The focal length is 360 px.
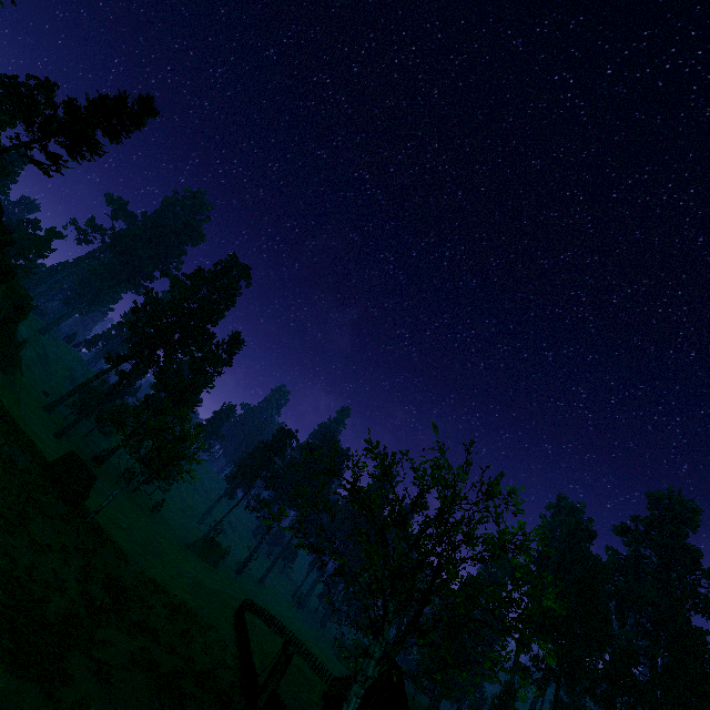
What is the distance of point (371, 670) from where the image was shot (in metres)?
14.9

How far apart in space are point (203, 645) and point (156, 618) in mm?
5022

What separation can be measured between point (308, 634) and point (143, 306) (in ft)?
227

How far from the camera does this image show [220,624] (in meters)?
32.8

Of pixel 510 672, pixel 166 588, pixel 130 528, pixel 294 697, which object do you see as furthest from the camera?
pixel 130 528

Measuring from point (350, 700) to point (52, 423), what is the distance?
195 feet

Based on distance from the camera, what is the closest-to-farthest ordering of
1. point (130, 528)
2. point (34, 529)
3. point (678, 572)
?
1. point (34, 529)
2. point (130, 528)
3. point (678, 572)

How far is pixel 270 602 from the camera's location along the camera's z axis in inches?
2756

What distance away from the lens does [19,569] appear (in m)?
16.0

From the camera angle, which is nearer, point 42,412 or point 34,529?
point 34,529

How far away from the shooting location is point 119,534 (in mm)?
35844

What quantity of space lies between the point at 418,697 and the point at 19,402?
3629 inches

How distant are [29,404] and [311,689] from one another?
50.2 m

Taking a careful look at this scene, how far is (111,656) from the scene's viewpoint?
15766mm

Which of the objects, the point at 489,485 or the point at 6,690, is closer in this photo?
the point at 6,690

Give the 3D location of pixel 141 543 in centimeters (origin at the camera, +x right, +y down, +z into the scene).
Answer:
(-2440, 2149, 4056)

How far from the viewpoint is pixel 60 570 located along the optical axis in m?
18.6

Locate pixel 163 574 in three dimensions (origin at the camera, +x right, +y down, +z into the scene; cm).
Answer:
(-1957, 2241, 3631)

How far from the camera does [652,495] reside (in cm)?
7881

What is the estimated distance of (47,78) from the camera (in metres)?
48.8

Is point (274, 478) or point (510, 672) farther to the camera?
point (274, 478)

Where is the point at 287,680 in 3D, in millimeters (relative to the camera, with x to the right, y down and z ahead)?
(-7562, 36688, 40000)

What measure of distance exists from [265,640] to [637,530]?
78.5 metres
